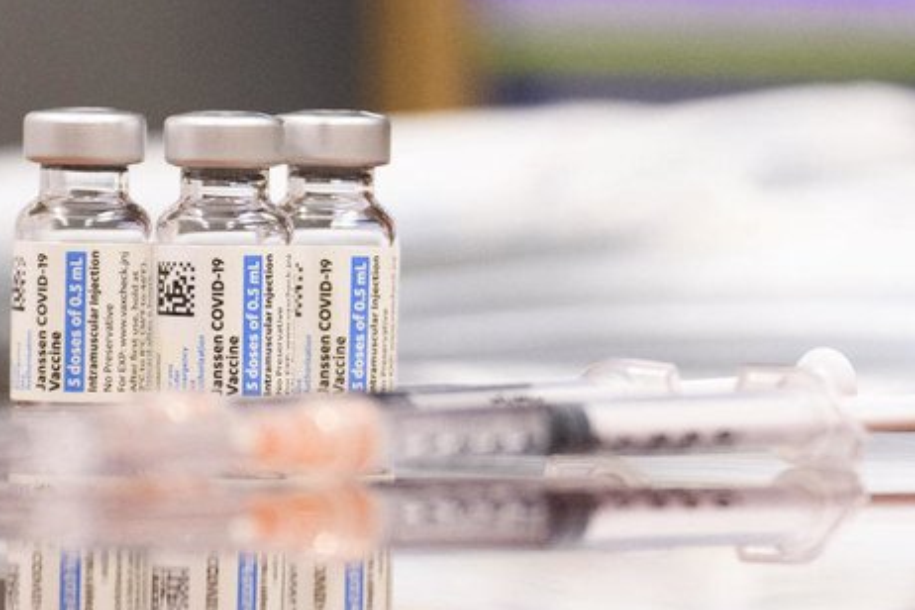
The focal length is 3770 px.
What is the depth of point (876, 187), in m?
0.569
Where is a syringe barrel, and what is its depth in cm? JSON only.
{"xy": [634, 428], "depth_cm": 42.5}
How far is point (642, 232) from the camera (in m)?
0.563
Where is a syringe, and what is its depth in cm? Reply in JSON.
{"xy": [464, 432], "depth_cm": 41.9}
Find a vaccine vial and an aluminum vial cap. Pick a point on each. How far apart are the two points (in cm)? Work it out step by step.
Vaccine vial: pixel (82, 262), depth ≈ 43.6 cm
Aluminum vial cap: pixel (84, 137), depth ≈ 43.3 cm
Difference across the image ≈ 1.4 cm
Depth difference = 43.6 - 43.3 = 0.3 cm
Straight-line distance = √(difference across the image² + depth difference²) = √(1.4² + 0.3²) = 1.4 cm
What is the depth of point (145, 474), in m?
0.407
